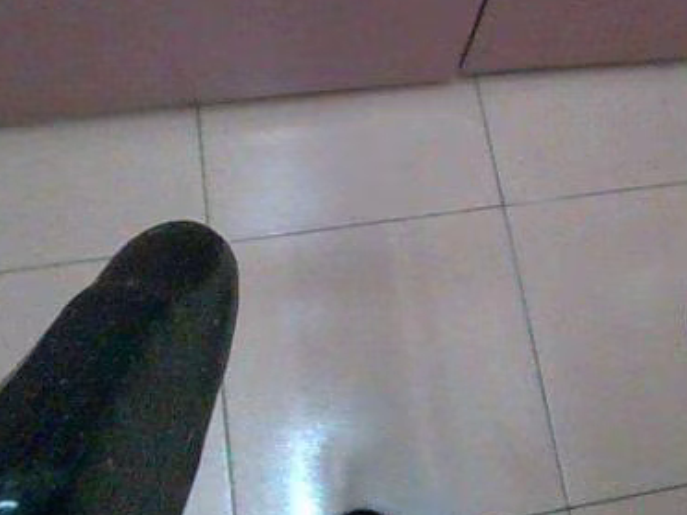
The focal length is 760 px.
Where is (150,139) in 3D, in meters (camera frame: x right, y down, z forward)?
(-0.195, -0.122, 0.772)

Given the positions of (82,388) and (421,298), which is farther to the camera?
(421,298)

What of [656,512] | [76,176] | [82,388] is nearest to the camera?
[82,388]

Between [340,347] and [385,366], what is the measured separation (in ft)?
0.151

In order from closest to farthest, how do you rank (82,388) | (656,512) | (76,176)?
(82,388) → (656,512) → (76,176)

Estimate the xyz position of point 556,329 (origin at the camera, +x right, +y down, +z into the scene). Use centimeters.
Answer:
(21.4, 7.2, 73.5)

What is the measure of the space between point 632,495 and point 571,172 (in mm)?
330

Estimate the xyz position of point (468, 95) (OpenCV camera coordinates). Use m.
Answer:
(0.136, -0.178, 0.795)

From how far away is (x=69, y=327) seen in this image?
75mm

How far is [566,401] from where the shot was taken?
71.3 centimetres

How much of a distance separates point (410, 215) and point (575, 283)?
0.601 feet

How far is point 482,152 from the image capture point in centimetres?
78.0

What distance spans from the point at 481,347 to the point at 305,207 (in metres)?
0.224

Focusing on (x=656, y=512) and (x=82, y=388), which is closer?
(x=82, y=388)

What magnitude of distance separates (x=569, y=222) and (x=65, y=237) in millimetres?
507

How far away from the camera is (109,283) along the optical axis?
8.3 cm

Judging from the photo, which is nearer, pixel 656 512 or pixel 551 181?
pixel 656 512

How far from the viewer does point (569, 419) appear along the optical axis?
2.320ft

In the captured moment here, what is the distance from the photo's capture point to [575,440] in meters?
0.702

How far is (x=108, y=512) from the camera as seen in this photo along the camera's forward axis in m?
0.067

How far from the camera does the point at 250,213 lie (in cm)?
75.5

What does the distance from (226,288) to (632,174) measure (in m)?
0.764

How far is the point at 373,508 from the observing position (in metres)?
0.683
